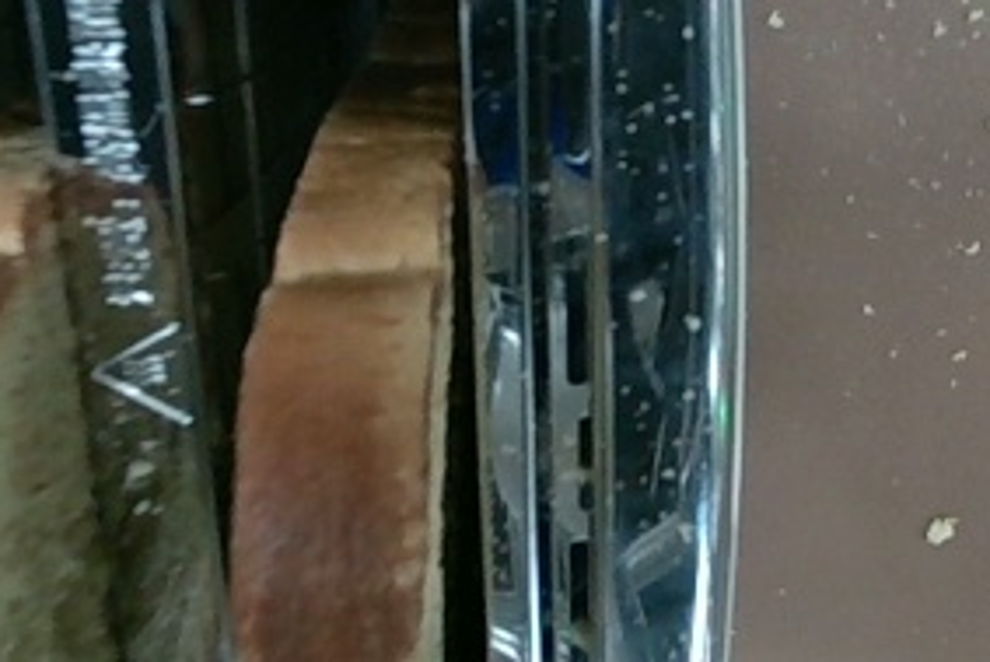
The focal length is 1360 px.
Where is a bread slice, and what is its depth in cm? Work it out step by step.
Pixel: (337, 499)
Endpoints: (232, 523), (442, 527)
Size in pixels = √((442 - 232)² + (527 - 523)²) = 210 px
True size ≈ 2.1 cm
Distance = focal length · true size / size in pixels = 1360 · 2.1 / 210 = 13.6 cm
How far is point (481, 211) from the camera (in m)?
0.166
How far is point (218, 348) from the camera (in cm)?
17.9
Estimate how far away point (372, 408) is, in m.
0.135
